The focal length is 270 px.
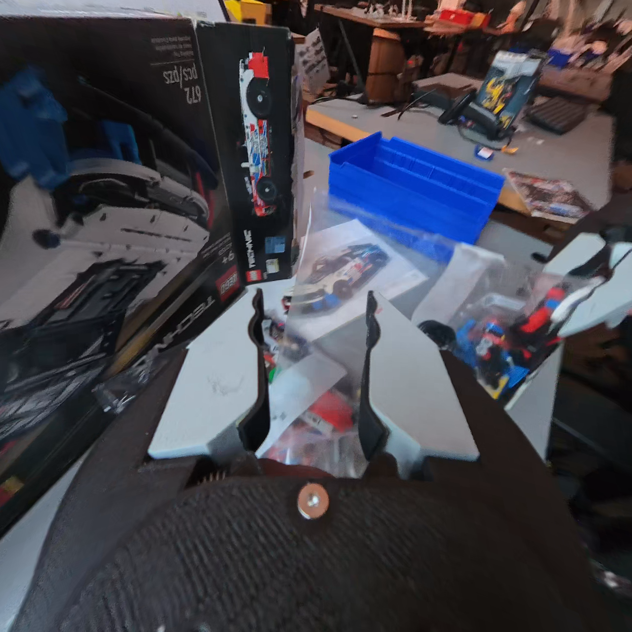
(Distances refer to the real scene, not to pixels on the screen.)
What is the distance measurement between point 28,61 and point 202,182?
0.125 meters

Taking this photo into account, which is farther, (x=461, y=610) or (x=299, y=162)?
(x=299, y=162)

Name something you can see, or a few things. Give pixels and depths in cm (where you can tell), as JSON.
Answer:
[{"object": "instruction booklet", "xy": [355, 266], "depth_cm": 26.3}, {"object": "blue bin", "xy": [410, 184]}, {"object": "large black lego box", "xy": [102, 205], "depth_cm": 18.3}]

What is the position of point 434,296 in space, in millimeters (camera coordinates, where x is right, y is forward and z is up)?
(88, 196, 14)

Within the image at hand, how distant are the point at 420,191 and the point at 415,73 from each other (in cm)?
447.4

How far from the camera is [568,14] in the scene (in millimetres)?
2716

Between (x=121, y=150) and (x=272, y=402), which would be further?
(x=272, y=402)

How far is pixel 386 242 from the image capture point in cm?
44.9

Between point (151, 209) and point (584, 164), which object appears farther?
point (584, 164)

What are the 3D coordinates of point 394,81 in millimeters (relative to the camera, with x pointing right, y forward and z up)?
(992, 3351, 2968)

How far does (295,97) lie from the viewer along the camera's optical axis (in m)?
0.236

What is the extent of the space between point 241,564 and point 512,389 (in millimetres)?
282

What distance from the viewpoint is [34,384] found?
18.9cm

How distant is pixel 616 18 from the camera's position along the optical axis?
4.284 metres

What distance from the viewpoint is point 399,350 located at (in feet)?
0.298

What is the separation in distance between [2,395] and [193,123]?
0.238m

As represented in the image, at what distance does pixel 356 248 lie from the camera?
16.91 inches

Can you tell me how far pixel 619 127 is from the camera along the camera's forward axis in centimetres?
219.7
